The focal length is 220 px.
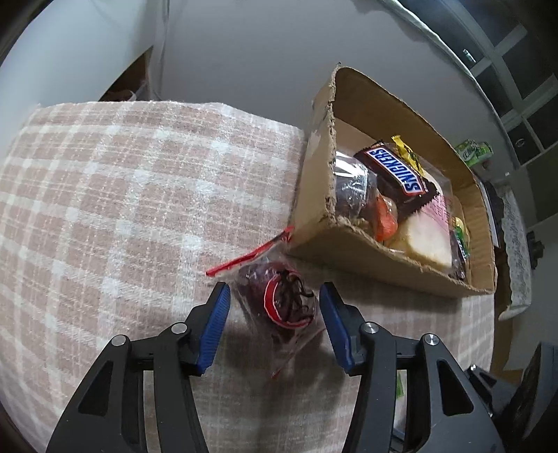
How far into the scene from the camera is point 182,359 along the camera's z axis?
0.06 m

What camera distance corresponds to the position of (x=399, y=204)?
0.14 metres

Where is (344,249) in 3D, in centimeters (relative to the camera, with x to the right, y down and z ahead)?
(3.4, 0.9, 10.3)

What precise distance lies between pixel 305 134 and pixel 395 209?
10.7cm

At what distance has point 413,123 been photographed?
0.584 feet

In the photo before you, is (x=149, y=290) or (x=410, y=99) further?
(x=410, y=99)

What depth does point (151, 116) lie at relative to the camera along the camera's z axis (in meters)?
0.14

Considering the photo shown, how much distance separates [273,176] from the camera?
0.16 meters

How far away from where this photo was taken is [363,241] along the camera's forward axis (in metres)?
0.09

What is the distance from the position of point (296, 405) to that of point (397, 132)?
0.27m

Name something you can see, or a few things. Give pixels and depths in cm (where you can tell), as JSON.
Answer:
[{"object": "cardboard box", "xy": [349, 240], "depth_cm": 9.1}, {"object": "checked tablecloth", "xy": [105, 194], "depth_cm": 11.2}, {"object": "clear snack bag", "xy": [279, 303]}]

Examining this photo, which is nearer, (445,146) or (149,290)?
(149,290)

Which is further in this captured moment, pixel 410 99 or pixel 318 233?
pixel 410 99

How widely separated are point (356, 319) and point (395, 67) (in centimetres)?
64.6

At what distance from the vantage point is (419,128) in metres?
0.18

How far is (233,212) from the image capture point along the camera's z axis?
0.458 ft

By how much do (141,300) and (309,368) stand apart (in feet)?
0.39

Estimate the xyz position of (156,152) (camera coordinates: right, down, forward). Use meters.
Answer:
(-0.087, -0.059, 0.132)
